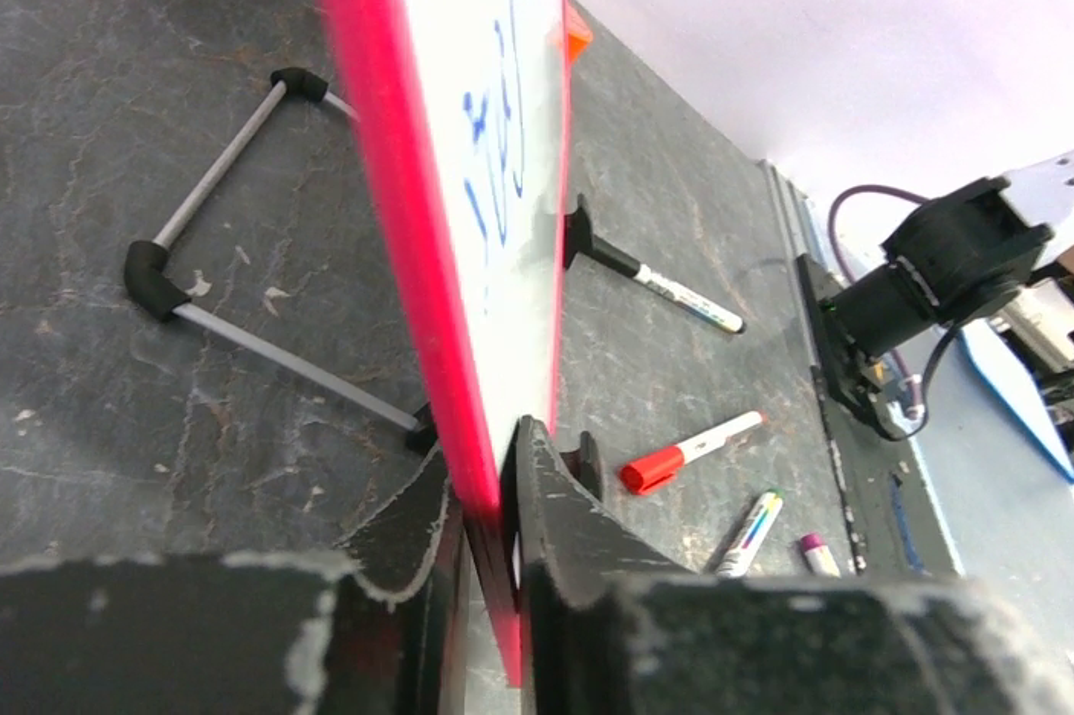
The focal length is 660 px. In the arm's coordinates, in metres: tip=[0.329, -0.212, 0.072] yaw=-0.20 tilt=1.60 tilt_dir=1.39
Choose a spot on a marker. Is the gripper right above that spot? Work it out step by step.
Marker: at (651, 471)
Spot straight below the gripper: (367, 547)
Gap right in the picture: about 0.119 m
Gap up in the picture: about 0.062 m
Picture right, in the arm's axes = (cos(yaw), sin(yaw)) = (cos(-0.20), sin(-0.20)) = (0.980, -0.199)
Picture up, in the arm's axes = (-sin(yaw), cos(yaw)) = (0.199, 0.980)
Move = gap right * picture right + gap up * picture up = 0.119 * (0.980, -0.199) + 0.062 * (0.199, 0.980) = (0.129, 0.037) m
New position = tip + move = (0.329, -0.212) + (0.129, 0.037) = (0.458, -0.175) m
Distance to move = sqrt(0.129^2 + 0.037^2) = 0.134 m
Lined up (within 0.02 m)? 0.134 >= 0.02, so no
